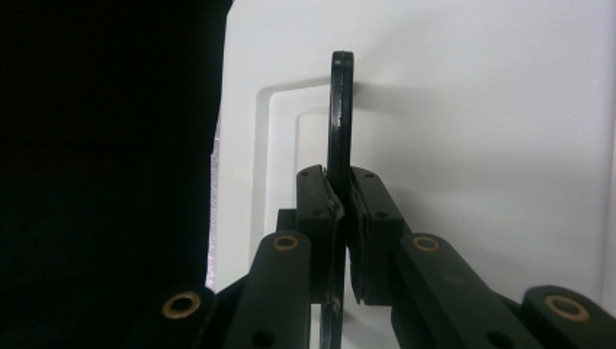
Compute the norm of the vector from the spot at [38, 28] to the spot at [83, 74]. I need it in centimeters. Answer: 12.4
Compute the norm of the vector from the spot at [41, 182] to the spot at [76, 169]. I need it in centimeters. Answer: 8.1
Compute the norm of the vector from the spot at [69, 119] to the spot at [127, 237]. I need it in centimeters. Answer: 37.2
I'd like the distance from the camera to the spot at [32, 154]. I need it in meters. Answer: 0.791
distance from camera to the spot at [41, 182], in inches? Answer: 31.7
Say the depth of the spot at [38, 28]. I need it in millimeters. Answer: 732
